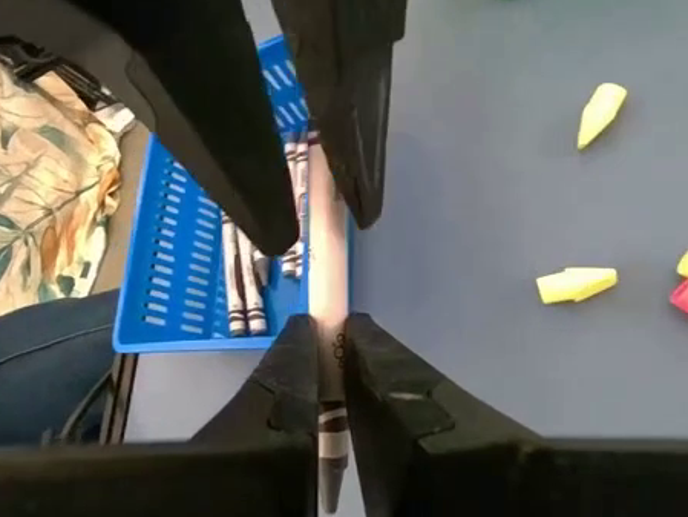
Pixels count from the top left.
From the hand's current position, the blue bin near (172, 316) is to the left.
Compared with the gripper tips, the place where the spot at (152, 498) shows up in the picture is lower.
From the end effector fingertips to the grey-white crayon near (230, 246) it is 181 millimetres.
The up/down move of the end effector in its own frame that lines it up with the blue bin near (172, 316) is 66 millimetres down.
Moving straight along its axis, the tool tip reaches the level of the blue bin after 142 millimetres.
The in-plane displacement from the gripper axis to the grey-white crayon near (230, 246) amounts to 40 millimetres left and 37 millimetres down.
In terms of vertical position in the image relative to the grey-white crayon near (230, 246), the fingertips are further down.
